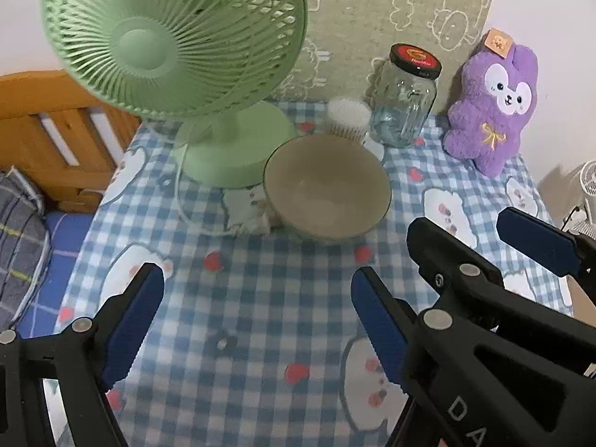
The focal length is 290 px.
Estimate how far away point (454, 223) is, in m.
0.312
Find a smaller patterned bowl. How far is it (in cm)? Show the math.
Pixel: (326, 187)
Edges: (264, 174), (391, 200)
Size in the image = √((391 - 264)² + (200 - 174)²) = 130 px
True size ≈ 12.7 cm
Depth = focal length × true size / size in the image = 290 × 12.7 / 130 = 28.3 cm
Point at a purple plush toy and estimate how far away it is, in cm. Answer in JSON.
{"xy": [490, 115], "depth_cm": 30.1}
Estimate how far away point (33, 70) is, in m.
0.409
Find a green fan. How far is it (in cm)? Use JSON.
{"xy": [175, 8], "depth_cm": 14.5}
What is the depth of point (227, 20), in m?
0.157
